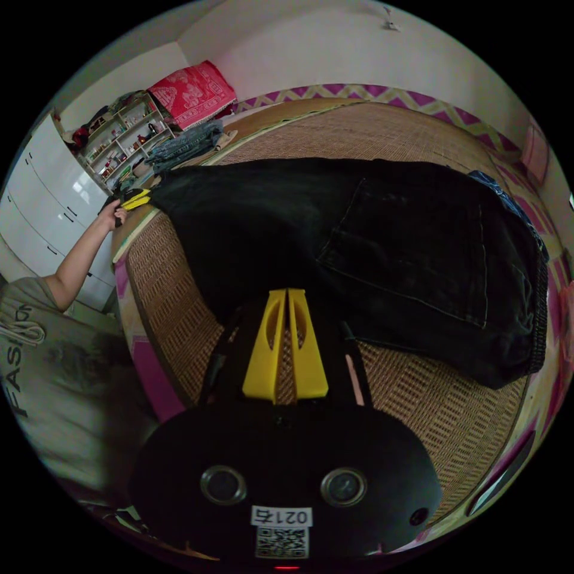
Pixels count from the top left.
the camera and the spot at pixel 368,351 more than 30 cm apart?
No
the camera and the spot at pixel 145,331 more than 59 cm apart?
No
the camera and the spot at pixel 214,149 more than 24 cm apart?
Yes
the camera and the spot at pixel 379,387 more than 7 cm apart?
Yes
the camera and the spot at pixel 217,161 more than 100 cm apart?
No
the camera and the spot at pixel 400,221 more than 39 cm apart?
No
